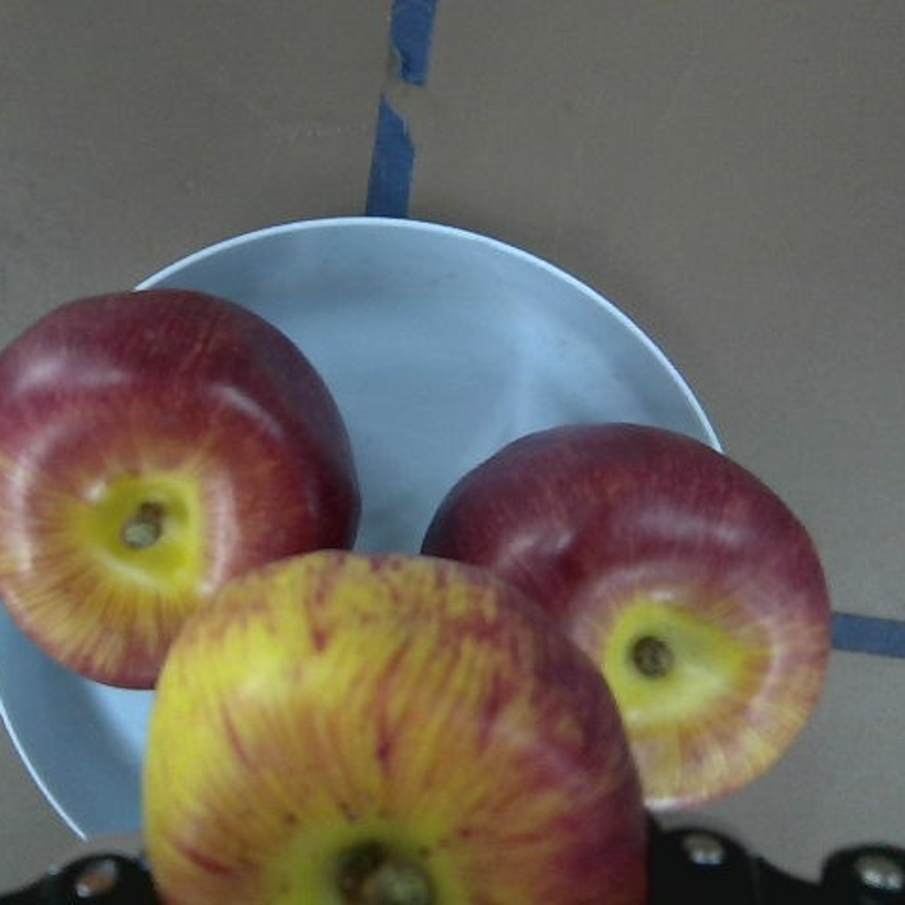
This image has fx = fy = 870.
Q: Quick one: in the hand's frame, is the plate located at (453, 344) up or down from the tool line, and how far, in millimetres?
A: 80 mm up
Q: How much farther forward along the approach axis is the plate than the fingertips, in millimetres?
A: about 54 mm
Q: how to center the jaws on the yellow-streaked red apple located at (666, 557)? left or right, up or down, how much
Measure in millimetres.
A: 45 mm right, 41 mm up
Q: teleop check: sideways distance from claw to the plate, in millimetres?
A: 14 mm right
